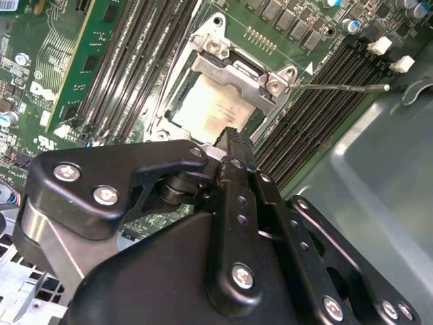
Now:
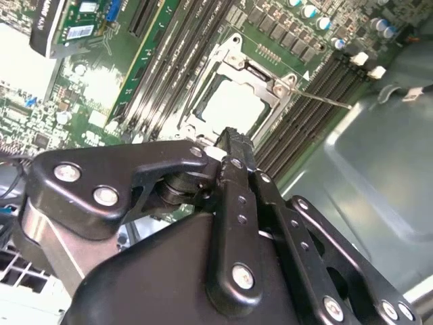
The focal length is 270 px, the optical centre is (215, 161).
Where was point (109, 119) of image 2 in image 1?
[55, 123]
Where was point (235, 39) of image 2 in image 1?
[216, 20]
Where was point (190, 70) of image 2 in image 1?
[159, 60]
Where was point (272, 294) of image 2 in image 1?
on the gripper
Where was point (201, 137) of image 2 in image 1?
hidden
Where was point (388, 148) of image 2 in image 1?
[416, 166]
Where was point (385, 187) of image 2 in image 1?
[413, 221]
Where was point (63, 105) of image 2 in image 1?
[5, 104]
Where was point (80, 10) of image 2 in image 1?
out of view
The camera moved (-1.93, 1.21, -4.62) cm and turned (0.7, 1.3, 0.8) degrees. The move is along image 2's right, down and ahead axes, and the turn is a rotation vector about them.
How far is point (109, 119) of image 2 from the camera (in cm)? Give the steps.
Same point in image 1: (55, 123)
Lens distortion: small
Corrected for the turn = (55, 123) rotated by (-0.7, -1.3, -0.8) degrees = (46, 128)
Shift in x = 46 − 109 = -63 px
Pixels from centre = 46 − 215 = -169 px
Depth = (focal length × move right − pixels from centre × move ahead) ÷ shift = (270 × (-1.93) − (-169) × (-4.62)) ÷ (-63) = (-521.1 − 780.78) ÷ (-63) = -1301.88 ÷ (-63) = 20.7 cm
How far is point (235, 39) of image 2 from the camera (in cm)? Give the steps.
Same point in image 1: (216, 20)
Lens distortion: small
Corrected for the turn = (216, 20) rotated by (-0.7, -1.3, -0.8) degrees = (208, 24)
Shift in x = 208 − 235 = -27 px
Pixels from centre = 208 − 215 = -7 px
Depth = (focal length × move right − pixels from centre × move ahead) ÷ shift = (270 × (-1.93) − (-7) × (-4.62)) ÷ (-27) = (-521.1 − 32.34) ÷ (-27) = -553.44 ÷ (-27) = 20.5 cm
